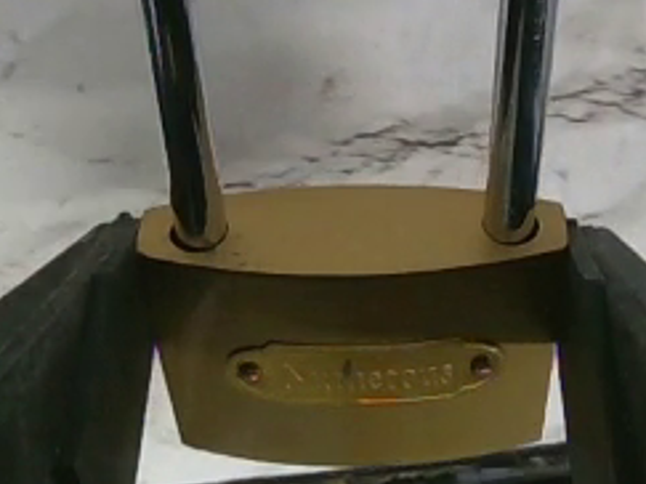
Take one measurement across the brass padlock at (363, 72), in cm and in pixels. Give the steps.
True span ≈ 4.5 cm
Opposite edges: (155, 76), (548, 69)
Span in pixels = sqrt((548 - 155)^2 + (76 - 69)^2) = 393 px
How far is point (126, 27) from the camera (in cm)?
17.1
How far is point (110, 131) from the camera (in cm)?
18.2
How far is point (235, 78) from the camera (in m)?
0.183
